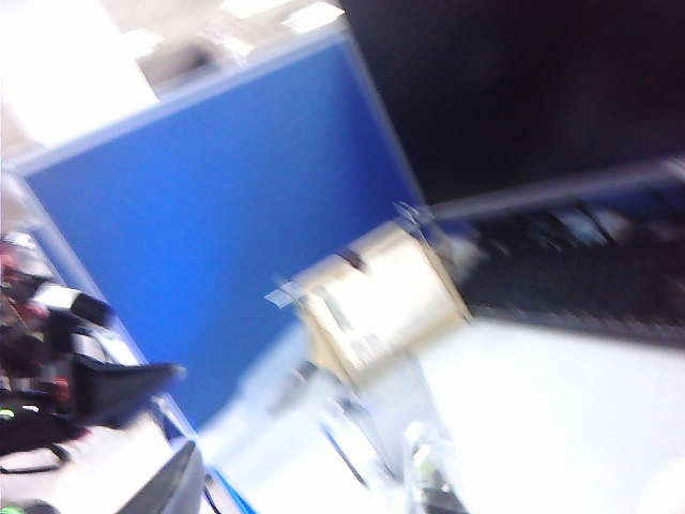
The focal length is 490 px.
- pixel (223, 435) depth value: 72.0 cm
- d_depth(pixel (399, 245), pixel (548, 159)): 13.4 cm
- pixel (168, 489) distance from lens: 7.9 cm
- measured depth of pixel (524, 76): 50.6 cm
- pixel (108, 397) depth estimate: 40.8 cm
